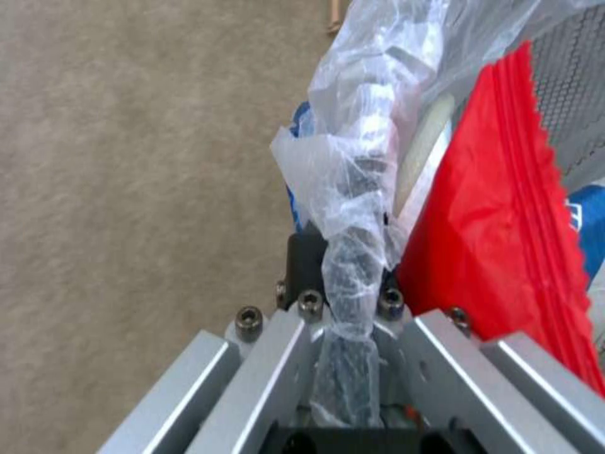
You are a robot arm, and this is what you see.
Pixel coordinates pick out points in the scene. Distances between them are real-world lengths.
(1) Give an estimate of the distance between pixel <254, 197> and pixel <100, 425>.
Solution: About 0.257m
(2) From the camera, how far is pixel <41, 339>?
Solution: About 0.328m
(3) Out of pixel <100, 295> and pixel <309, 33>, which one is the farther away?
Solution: Pixel <309, 33>
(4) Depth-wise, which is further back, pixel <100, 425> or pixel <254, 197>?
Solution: Pixel <254, 197>
